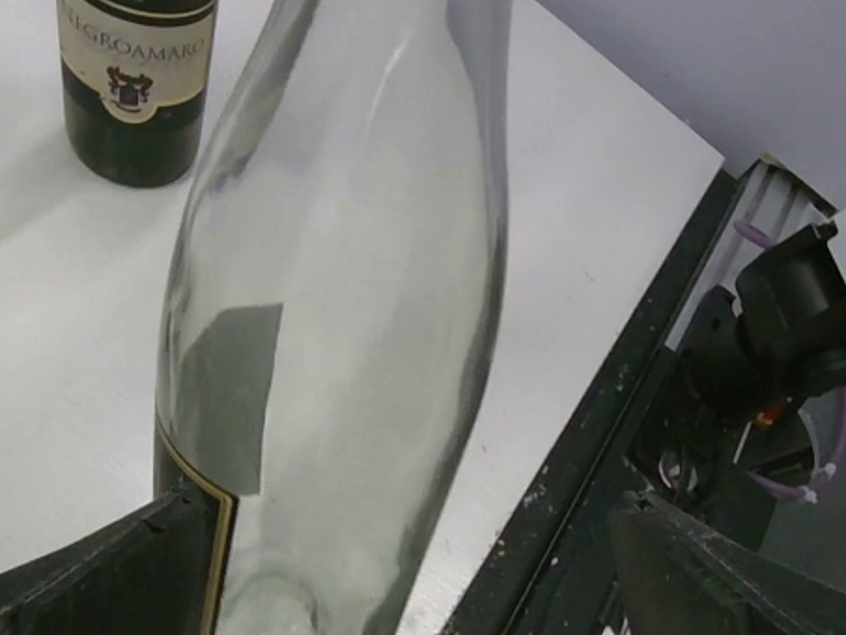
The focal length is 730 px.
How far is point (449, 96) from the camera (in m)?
0.131
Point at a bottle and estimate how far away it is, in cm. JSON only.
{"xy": [135, 17], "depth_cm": 33.0}
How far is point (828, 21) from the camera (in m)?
0.605
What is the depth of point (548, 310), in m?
0.520
